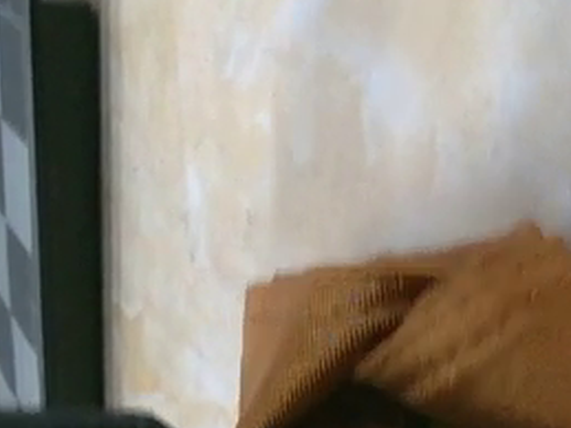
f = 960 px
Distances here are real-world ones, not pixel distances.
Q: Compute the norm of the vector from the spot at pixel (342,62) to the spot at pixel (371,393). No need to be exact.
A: ~3 inches
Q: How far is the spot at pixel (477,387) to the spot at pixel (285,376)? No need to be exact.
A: ~1 inch
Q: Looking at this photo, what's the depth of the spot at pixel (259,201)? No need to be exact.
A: ~8 inches
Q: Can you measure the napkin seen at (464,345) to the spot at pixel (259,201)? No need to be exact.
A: ~4 inches
